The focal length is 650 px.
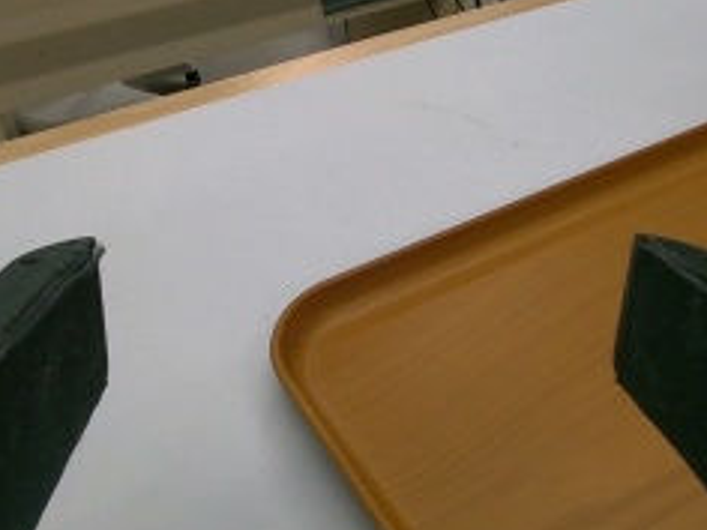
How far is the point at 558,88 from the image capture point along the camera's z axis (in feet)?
1.255

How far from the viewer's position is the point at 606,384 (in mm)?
199

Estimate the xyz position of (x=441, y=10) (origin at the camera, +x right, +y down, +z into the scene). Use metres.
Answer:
(0.219, -0.640, 1.623)

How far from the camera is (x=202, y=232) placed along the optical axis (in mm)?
287

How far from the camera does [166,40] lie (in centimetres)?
135.4

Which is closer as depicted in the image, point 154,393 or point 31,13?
point 154,393

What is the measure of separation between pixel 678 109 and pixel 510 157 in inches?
3.91

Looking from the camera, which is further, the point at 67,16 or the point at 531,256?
the point at 67,16

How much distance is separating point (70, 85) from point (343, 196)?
1.214m

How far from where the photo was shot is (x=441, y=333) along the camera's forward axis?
0.725 feet

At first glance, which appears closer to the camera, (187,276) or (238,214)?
(187,276)

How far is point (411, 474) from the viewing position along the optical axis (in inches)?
7.02

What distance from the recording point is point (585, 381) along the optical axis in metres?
0.201

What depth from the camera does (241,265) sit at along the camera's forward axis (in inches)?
10.43

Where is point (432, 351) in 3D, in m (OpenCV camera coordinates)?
(0.025, 0.028, 0.215)

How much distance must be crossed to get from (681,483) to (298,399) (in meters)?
0.099

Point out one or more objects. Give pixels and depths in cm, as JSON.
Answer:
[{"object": "tray", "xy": [588, 294], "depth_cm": 23.1}]

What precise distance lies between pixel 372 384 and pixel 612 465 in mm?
69
